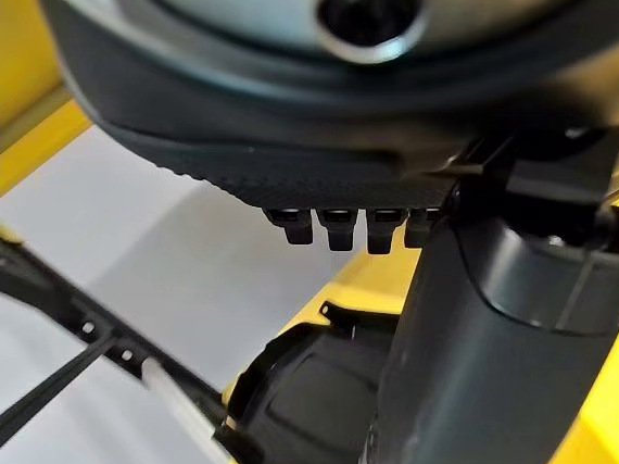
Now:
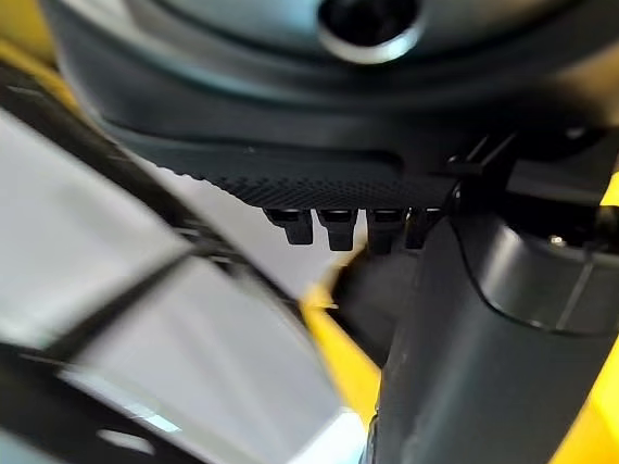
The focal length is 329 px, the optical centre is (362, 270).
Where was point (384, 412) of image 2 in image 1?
on the gripper
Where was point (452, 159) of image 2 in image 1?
on the gripper
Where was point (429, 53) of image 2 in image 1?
on the gripper
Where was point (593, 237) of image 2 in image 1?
on the gripper
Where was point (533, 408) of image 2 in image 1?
on the gripper
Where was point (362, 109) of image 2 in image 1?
on the gripper
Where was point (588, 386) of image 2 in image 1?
on the gripper
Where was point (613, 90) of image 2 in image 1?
on the gripper
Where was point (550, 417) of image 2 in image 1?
on the gripper
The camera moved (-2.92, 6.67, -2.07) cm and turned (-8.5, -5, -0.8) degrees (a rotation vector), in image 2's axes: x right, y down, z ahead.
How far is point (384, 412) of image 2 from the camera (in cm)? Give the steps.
Match in image 1: it moves with the camera, so can't triangulate
Estimated depth: about 8.4 cm
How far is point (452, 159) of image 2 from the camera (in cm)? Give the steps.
Match in image 1: it moves with the camera, so can't triangulate
Estimated depth: about 5.6 cm
